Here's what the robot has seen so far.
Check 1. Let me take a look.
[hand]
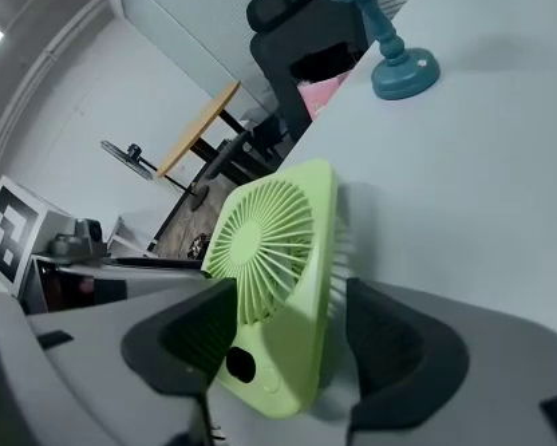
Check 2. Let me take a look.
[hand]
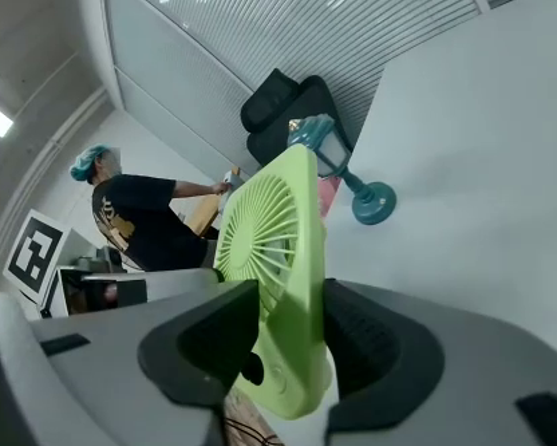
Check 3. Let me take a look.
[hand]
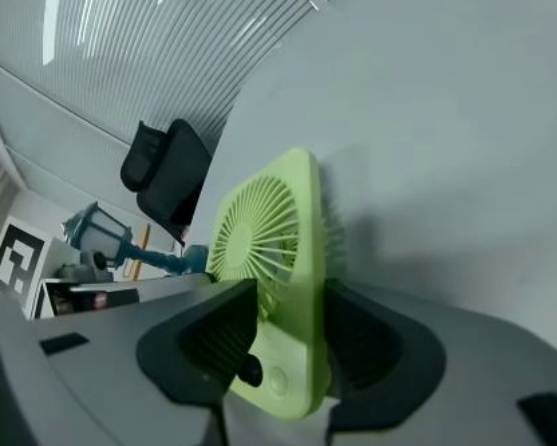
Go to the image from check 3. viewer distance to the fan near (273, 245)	120 millimetres
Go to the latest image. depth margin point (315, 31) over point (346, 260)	179 millimetres
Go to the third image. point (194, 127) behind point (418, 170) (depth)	720 millimetres
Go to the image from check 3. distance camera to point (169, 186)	821 millimetres
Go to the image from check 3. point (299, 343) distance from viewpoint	98 millimetres
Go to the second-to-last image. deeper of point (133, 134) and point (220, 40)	Point (133, 134)
